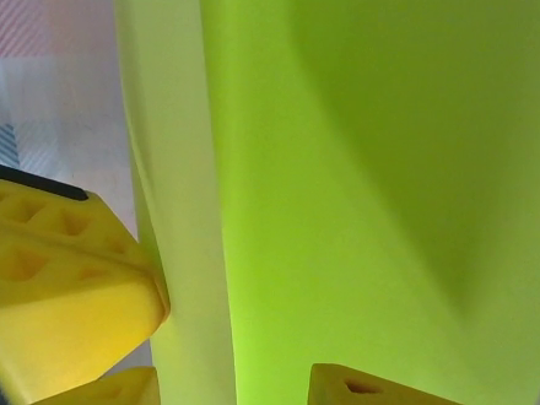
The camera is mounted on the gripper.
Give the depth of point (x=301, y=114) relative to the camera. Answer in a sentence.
The depth is 11.5 cm.

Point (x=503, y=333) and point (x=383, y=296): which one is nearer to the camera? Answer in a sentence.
That's point (x=503, y=333).

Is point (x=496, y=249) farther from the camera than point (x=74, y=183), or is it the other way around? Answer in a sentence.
The farther one is point (x=74, y=183).

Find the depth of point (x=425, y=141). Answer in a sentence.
I'd say 8.8 cm.

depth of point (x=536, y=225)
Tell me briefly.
Maybe 7.4 cm.

